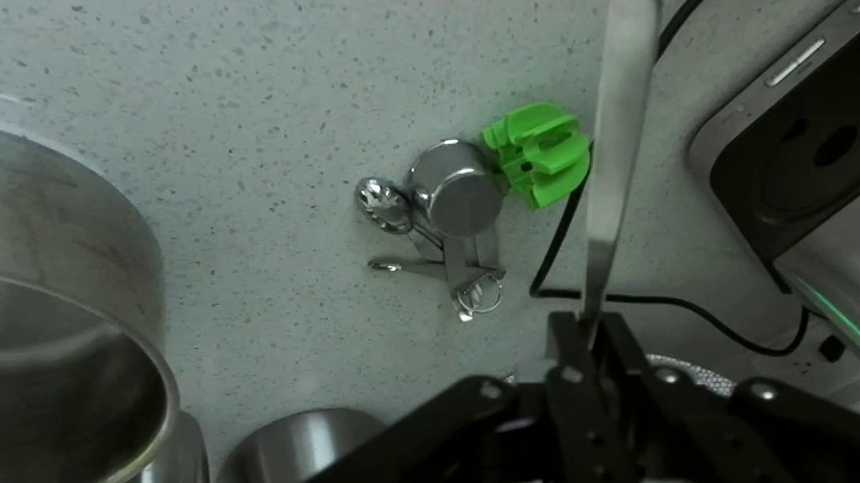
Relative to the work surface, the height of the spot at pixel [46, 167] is 3.2 centimeters.
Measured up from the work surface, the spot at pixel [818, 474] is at 26.1 centimeters.
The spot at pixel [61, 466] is 8.9 centimeters above the work surface.
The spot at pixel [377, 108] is 0.0 centimeters above the work surface.
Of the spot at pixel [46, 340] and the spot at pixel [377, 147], the spot at pixel [46, 340] is higher.
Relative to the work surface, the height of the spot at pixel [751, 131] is 3.4 centimeters.
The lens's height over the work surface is 28.1 centimeters.
